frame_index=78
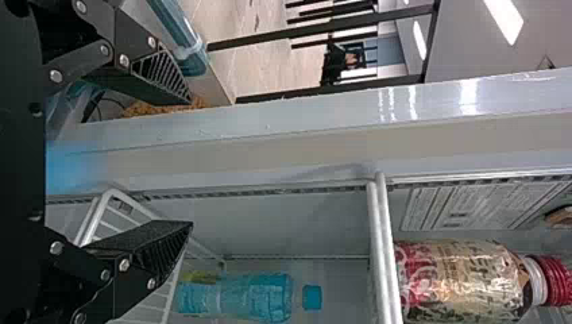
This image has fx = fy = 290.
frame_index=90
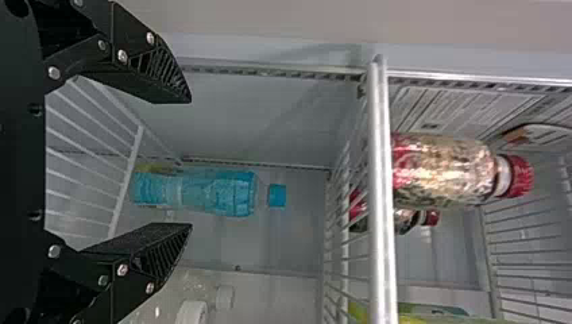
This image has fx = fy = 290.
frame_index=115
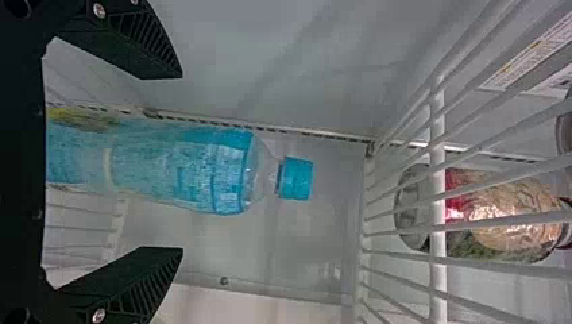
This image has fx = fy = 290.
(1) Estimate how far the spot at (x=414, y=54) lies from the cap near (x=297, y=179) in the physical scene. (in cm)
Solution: 11.5cm or so.
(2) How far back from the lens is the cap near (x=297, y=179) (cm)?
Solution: Maybe 20.1cm.
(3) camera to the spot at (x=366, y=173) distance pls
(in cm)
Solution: Roughly 34.2cm from the viewpoint.
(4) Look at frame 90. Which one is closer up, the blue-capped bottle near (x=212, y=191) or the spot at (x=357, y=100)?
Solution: The spot at (x=357, y=100) is nearer.
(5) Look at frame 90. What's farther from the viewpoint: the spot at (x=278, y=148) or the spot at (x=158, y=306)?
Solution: The spot at (x=278, y=148), I'd say.
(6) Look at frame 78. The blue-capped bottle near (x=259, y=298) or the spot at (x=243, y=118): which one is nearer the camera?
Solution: The spot at (x=243, y=118) is nearer the lens.
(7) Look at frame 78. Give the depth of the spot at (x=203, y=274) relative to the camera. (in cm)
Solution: Estimated at 42.5cm.
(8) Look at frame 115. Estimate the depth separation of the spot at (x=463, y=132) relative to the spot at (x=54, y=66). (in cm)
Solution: Roughly 4.6cm farther from the camera.
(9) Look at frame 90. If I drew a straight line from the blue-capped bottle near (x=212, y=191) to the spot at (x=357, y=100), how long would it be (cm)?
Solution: About 20.9cm.
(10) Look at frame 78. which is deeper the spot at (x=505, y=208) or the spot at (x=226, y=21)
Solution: The spot at (x=226, y=21) is farther.
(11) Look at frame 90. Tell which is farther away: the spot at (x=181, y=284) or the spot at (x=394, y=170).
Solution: The spot at (x=181, y=284) is farther.
